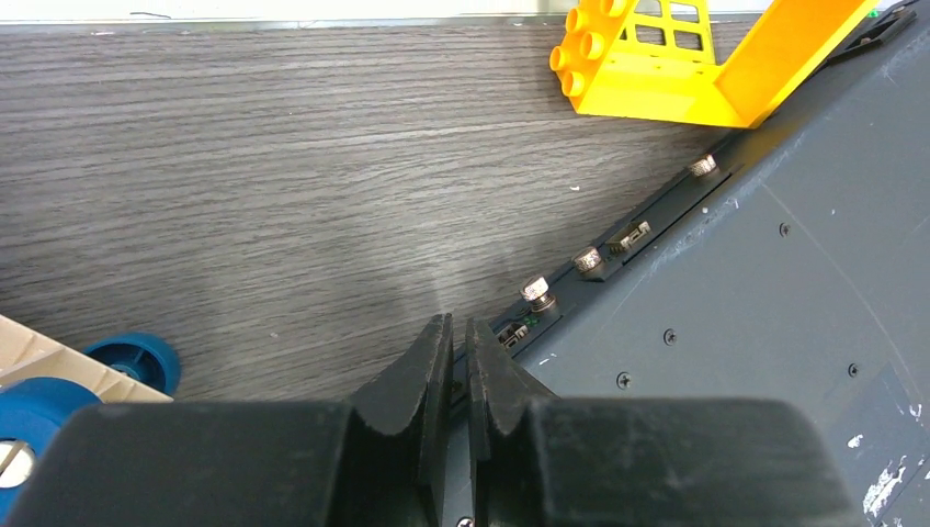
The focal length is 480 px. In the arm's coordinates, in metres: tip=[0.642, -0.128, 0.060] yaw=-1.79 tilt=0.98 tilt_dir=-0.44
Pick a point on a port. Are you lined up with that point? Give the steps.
Port: at (624, 240)
Going straight down, the gripper lands at: (431, 319)
Offset right in the picture ≈ 0.063 m
Offset up in the picture ≈ 0.028 m
Picture right, in the arm's axes = (cos(yaw), sin(yaw)) = (cos(-1.79), sin(-1.79)) = (-0.217, -0.976)
Picture up, in the arm's axes = (-sin(yaw), cos(yaw)) = (0.976, -0.217)
Move = offset right * picture right + offset up * picture up = 0.063 * (-0.217, -0.976) + 0.028 * (0.976, -0.217) = (0.014, -0.068) m
Target = tip + move = (0.642, -0.128) + (0.014, -0.068) = (0.656, -0.196) m
Distance to move = sqrt(0.014^2 + (-0.068)^2) = 0.069 m
Lined up (within 0.02 m)? 0.069 >= 0.02, so no
